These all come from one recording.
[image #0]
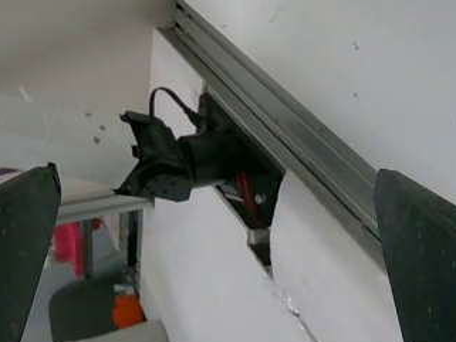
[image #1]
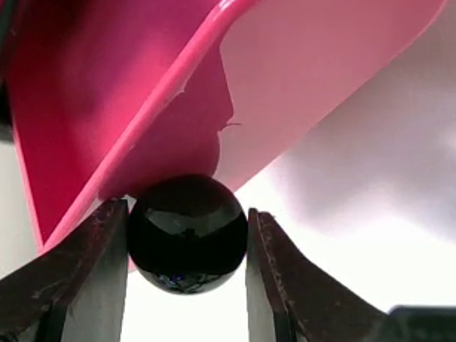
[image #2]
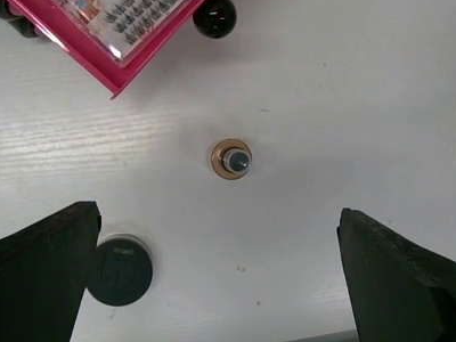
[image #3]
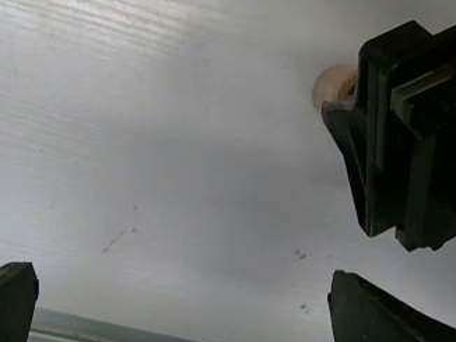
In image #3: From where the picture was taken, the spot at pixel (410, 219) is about 22.1cm away.
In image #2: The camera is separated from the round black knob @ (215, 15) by 29.5cm.
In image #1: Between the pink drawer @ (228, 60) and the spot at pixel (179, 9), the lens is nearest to the pink drawer @ (228, 60).
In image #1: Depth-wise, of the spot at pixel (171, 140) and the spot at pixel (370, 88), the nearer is the spot at pixel (171, 140).
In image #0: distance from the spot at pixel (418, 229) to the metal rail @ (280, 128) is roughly 46.2cm
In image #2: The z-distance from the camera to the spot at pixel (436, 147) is 47.3cm.
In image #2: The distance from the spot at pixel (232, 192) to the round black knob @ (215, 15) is 19.7cm.
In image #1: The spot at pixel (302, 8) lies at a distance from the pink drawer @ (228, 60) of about 1.6cm.
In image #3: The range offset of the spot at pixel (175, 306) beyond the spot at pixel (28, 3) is 5.1cm.
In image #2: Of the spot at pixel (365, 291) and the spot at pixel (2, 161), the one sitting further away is the spot at pixel (2, 161).
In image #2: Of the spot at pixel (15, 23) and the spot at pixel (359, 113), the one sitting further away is the spot at pixel (359, 113).
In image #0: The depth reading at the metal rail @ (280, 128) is 57.4cm.
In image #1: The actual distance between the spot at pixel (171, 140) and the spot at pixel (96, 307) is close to 4.0cm.
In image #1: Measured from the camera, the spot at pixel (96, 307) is 10.4cm away.
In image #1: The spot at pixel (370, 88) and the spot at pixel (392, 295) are 7.5cm apart.
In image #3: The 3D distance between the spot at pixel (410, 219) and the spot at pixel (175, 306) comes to 21.0cm.
